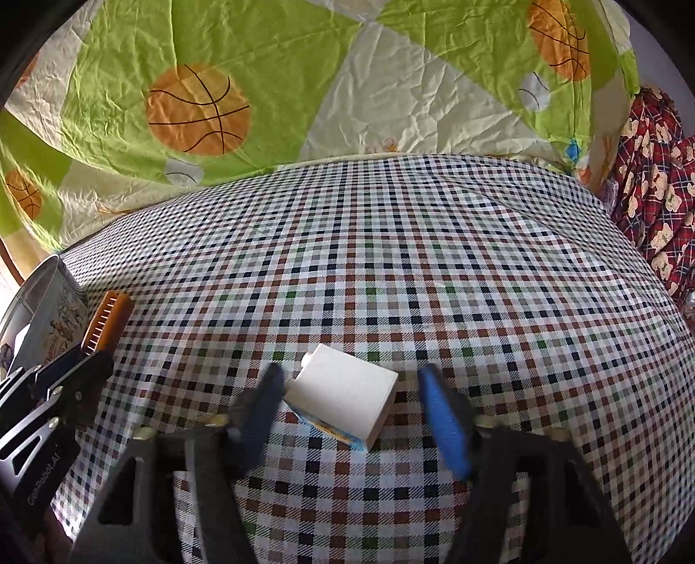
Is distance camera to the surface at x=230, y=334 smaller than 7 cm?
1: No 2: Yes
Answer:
1
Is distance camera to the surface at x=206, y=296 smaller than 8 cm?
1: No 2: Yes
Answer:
1
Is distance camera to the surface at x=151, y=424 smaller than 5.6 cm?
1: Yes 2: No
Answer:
2
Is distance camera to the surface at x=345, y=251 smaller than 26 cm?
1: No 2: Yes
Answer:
2
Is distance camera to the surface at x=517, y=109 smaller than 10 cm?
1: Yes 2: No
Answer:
2
